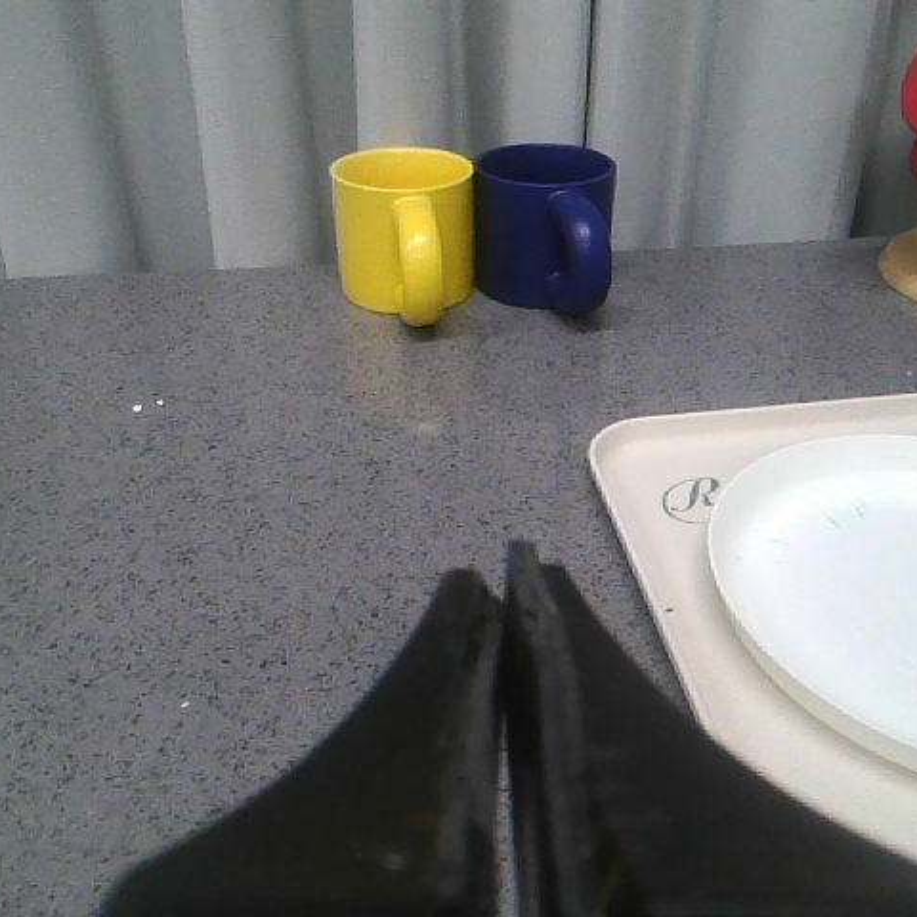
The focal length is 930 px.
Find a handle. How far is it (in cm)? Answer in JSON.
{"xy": [419, 295], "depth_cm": 53.0}
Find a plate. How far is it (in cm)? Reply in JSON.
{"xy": [912, 581], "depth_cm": 37.2}
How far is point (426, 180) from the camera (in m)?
0.61
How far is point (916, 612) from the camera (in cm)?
35.7
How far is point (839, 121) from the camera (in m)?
0.64
